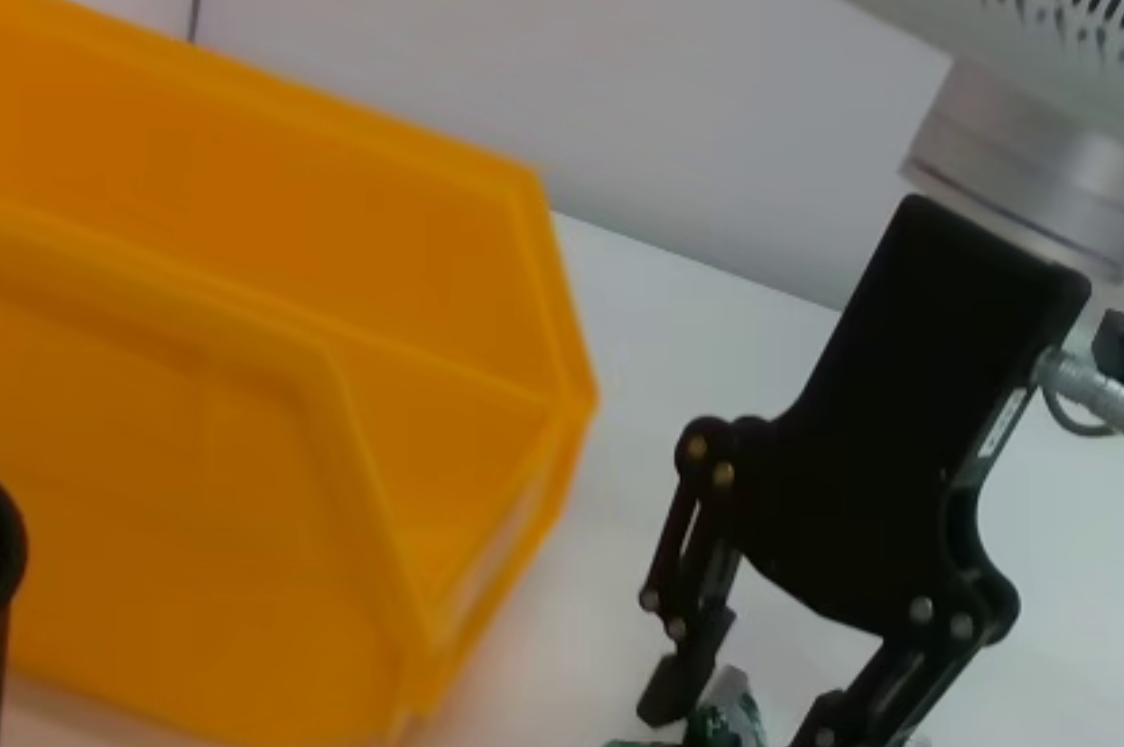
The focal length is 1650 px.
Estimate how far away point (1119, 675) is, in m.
0.544
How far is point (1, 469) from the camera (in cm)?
36.3
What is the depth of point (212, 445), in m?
0.346
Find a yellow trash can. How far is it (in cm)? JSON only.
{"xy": [245, 326], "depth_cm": 32.7}
